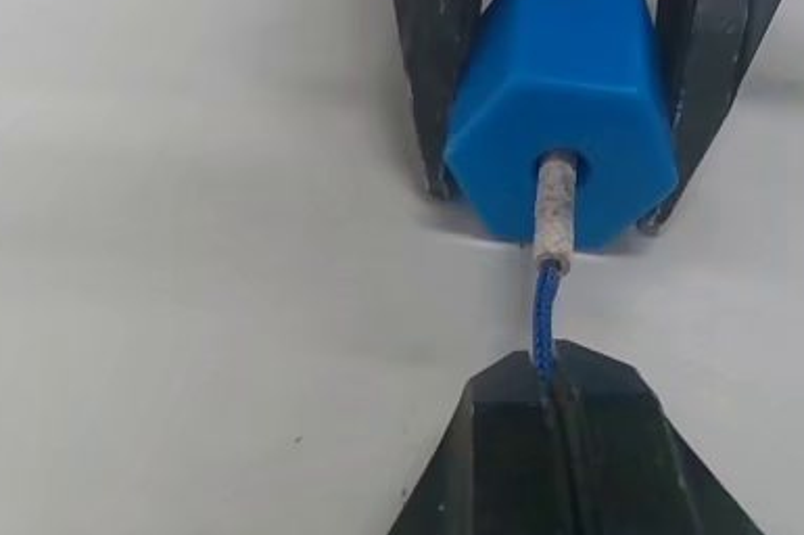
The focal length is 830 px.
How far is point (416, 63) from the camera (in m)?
0.117
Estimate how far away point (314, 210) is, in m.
0.131
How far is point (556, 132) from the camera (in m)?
0.109
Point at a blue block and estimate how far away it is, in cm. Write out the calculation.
Position in the image: (564, 65)
Opposite edges: (458, 93), (666, 118)
Apparent size = sqrt((666 - 458)^2 + (118 - 93)^2) = 209 px
Actual size: about 2.9 cm
Depth = focal length * actual size / apparent size = 830 * 2.9 / 209 = 11.5 cm
